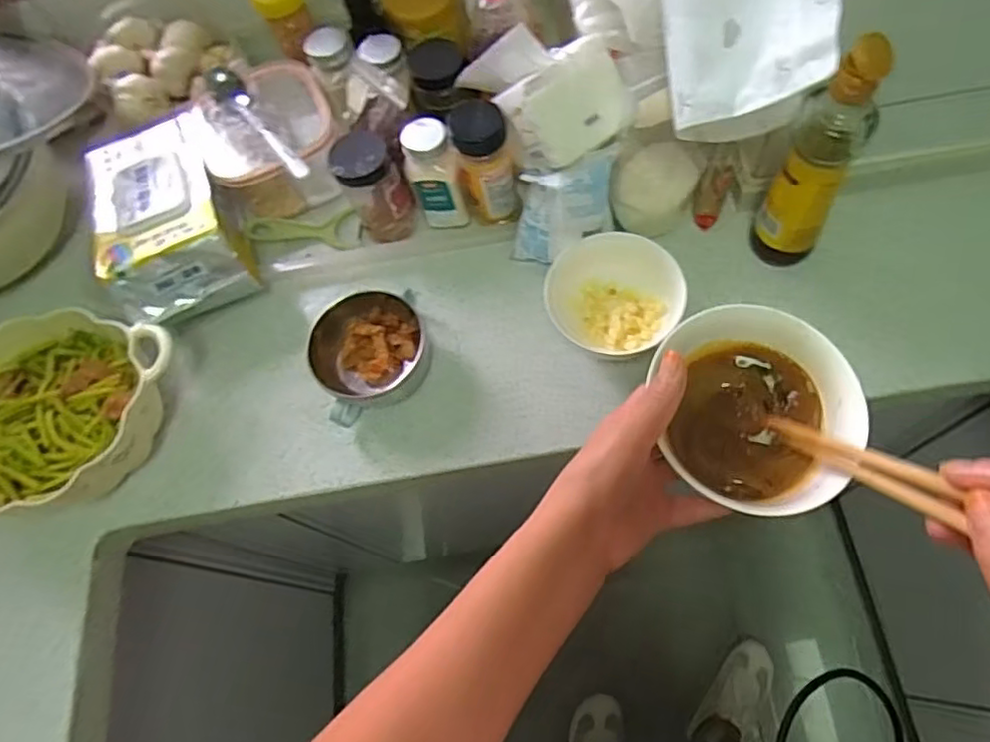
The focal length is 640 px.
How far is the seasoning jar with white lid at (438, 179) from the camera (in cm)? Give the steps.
Endpoints: (418, 116), (445, 229)
True size ≈ 12.0 cm
Apparent size = sqrt((445 - 418)^2 + (229 - 116)^2) = 116 px
Depth = focal length * true size / apparent size = 640 * 12.0 / 116 = 66.2 cm
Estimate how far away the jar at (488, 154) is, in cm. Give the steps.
Endpoints: (471, 99), (501, 223)
True size ≈ 12.9 cm
Apparent size = sqrt((501 - 471)^2 + (223 - 99)^2) = 128 px
Depth = focal length * true size / apparent size = 640 * 12.9 / 128 = 64.5 cm
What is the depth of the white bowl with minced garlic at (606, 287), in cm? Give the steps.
Endpoints: (542, 295), (687, 295)
True size ≈ 14.2 cm
Apparent size = 687 - 542 = 145 px
Depth = focal length * true size / apparent size = 640 * 14.2 / 145 = 62.7 cm
